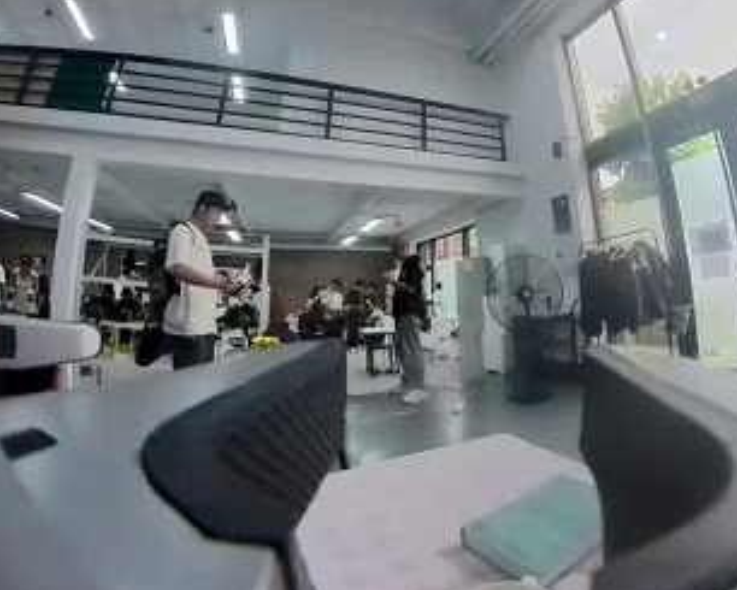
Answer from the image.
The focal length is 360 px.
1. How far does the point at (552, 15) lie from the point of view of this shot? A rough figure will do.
328 cm
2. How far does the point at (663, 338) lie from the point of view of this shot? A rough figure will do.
302 cm
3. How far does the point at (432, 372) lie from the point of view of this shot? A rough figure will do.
546 cm
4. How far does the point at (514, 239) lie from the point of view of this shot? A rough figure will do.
475 cm
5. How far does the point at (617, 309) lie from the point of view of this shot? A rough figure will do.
302 cm
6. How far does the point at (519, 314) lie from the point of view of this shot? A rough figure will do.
412 cm
